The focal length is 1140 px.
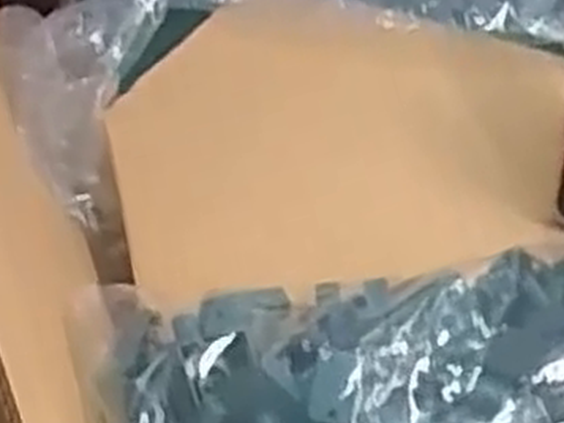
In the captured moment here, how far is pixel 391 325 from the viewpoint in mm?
402

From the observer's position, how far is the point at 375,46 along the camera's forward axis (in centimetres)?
64.1

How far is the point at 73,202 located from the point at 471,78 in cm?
23.4

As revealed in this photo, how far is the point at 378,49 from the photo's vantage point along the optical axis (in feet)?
2.11

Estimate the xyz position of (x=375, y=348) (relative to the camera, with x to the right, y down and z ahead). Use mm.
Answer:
(30, 45, 392)

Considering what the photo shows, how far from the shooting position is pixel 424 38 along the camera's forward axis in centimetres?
64.1

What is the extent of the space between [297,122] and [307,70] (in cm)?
3.2

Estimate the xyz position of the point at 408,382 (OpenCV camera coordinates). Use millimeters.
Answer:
(40, 55, 386)

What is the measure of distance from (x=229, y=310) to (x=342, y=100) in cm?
25.5

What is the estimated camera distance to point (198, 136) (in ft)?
2.10

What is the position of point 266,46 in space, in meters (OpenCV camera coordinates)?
(-0.009, -0.093, 0.642)

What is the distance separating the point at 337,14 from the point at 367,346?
0.29m

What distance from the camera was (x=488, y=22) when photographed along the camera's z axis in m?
0.63

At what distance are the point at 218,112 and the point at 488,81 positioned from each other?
0.486 feet

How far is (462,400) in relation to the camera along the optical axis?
0.38 meters

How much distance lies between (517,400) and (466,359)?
0.85 inches

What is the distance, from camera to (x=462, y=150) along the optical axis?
0.65 m

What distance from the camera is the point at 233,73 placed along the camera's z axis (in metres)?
0.64
